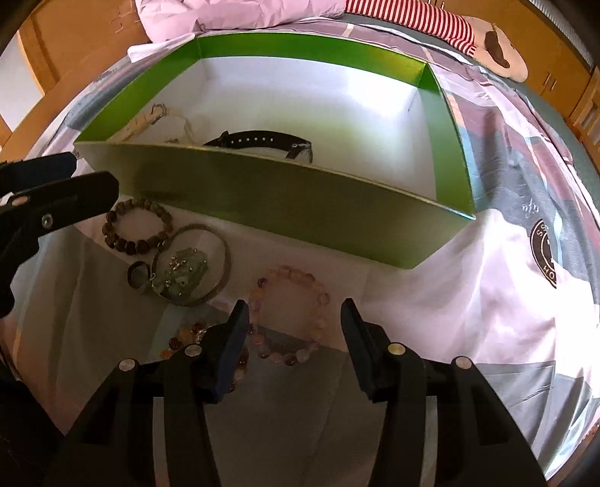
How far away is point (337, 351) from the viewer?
13.1 centimetres

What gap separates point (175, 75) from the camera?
0.196 meters

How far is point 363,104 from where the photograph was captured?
232 millimetres

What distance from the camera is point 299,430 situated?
109 mm

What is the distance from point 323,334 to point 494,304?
0.144m

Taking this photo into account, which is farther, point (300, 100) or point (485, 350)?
point (300, 100)

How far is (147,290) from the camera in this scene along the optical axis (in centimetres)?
14.2

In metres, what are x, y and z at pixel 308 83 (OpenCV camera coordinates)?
(0.011, -0.192, 0.237)

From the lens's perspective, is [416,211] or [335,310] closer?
[416,211]

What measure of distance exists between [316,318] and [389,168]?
5.51 inches

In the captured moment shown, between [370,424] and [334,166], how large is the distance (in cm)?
19.2

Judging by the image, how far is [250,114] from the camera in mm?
217

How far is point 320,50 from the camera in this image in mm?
193

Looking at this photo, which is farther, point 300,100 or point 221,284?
point 300,100

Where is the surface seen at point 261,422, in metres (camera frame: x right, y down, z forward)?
(-0.022, 0.108, 0.111)

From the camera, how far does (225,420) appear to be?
10.9 centimetres

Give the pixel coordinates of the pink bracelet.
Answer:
(290, 312)

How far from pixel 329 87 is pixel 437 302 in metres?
0.251
